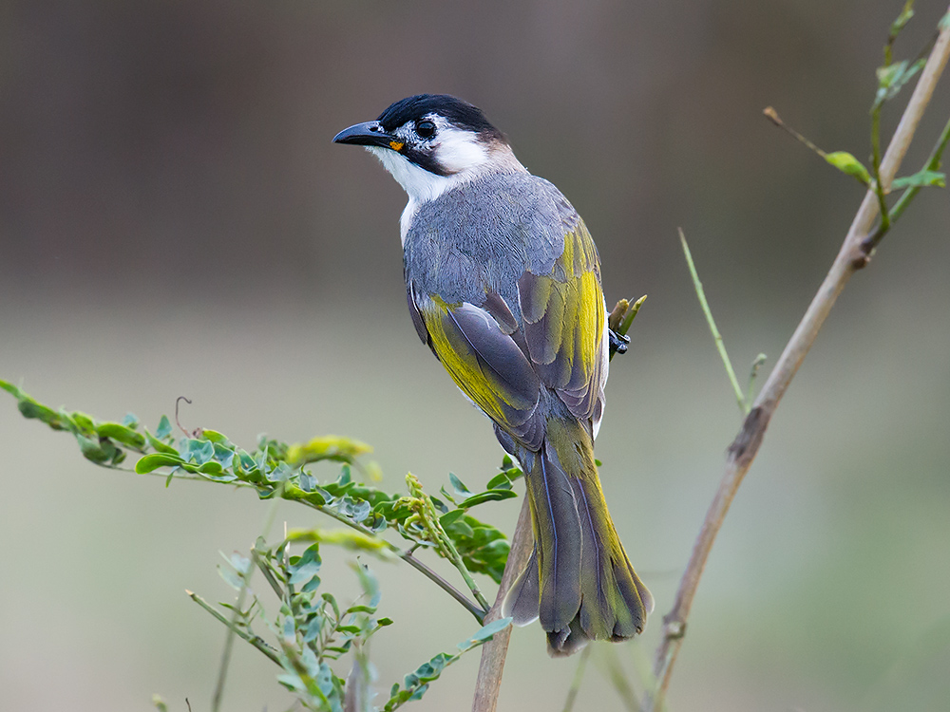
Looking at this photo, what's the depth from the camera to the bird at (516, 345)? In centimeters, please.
Maybe 40.1cm.

